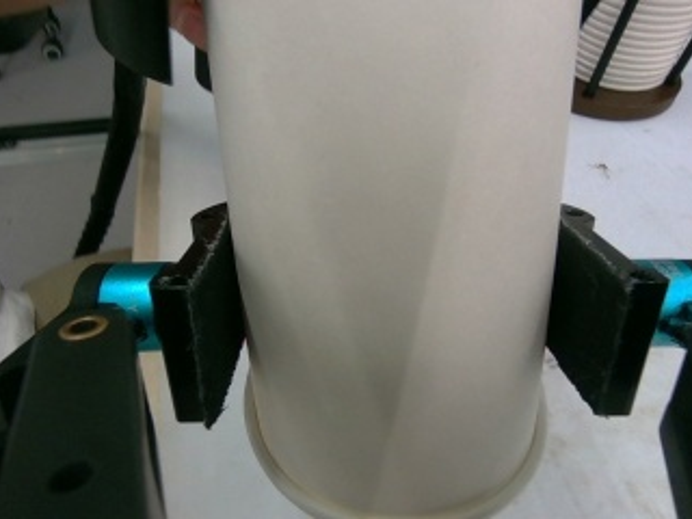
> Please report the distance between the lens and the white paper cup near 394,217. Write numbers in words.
seven centimetres
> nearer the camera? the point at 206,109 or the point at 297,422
the point at 297,422
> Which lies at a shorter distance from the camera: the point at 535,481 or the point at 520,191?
the point at 520,191
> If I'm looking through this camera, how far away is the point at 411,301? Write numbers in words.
eight centimetres
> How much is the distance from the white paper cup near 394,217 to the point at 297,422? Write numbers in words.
five centimetres
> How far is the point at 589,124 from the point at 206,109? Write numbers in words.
twenty-six centimetres
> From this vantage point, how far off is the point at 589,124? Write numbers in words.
thirty-one centimetres
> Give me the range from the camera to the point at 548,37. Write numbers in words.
seven centimetres
